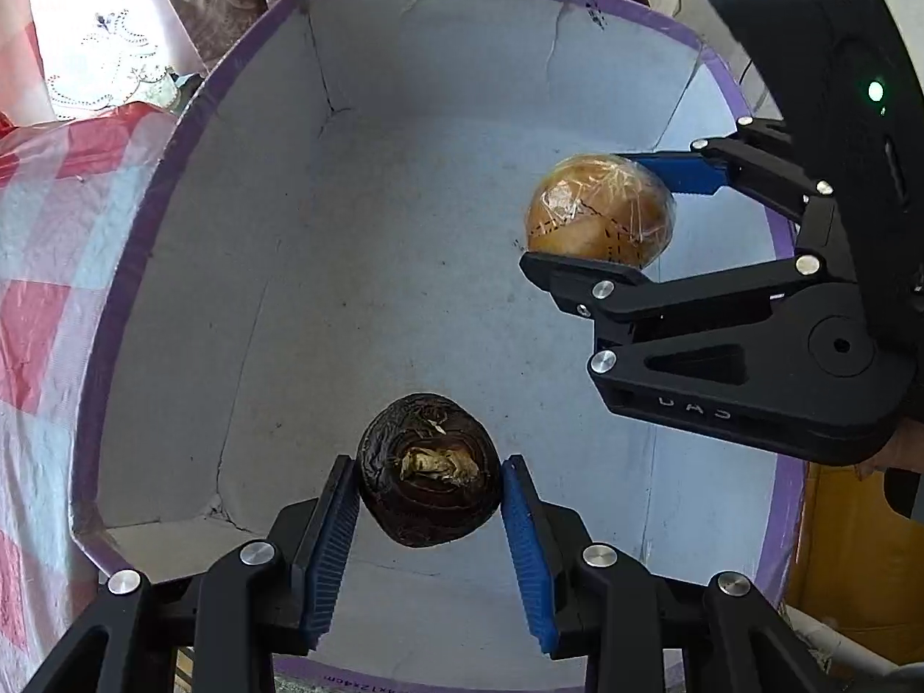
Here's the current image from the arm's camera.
Can the hand, opened 90 millimeters, get around the dark brown round fruit? (yes/no)
yes

Camera distance of the dark brown round fruit, in mm?
109 millimeters

